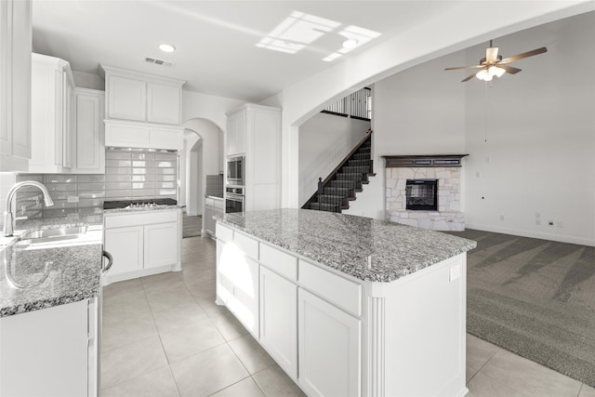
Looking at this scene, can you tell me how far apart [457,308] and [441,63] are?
6964 millimetres

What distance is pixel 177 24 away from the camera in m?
2.77

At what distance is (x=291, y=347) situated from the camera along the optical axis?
5.70ft

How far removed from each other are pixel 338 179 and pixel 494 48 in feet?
13.7

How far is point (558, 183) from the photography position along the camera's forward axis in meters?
5.63

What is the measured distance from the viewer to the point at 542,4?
6.72 feet

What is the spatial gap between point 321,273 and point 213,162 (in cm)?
697

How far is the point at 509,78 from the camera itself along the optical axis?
620 centimetres

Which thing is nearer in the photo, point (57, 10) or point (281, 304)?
point (281, 304)

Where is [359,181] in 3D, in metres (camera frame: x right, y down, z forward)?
(1.52, -0.41, 7.06)

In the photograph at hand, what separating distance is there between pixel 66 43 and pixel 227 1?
6.69 ft

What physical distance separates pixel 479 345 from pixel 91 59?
16.5 feet

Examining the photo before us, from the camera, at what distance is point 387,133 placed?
23.6 ft

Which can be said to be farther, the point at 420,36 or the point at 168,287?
the point at 168,287

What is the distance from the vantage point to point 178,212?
12.7 feet

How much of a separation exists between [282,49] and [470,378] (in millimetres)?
3506

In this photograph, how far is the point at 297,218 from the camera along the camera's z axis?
2705mm

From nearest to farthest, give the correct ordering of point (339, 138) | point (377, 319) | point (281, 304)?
point (377, 319) → point (281, 304) → point (339, 138)

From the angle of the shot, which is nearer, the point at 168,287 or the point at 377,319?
the point at 377,319

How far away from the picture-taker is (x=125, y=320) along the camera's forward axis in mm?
2633

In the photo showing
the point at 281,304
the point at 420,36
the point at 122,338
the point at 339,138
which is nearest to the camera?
the point at 281,304

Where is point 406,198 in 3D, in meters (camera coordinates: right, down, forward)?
(2.72, 0.00, 7.14)

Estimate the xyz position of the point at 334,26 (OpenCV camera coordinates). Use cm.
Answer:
(36, -170, 284)
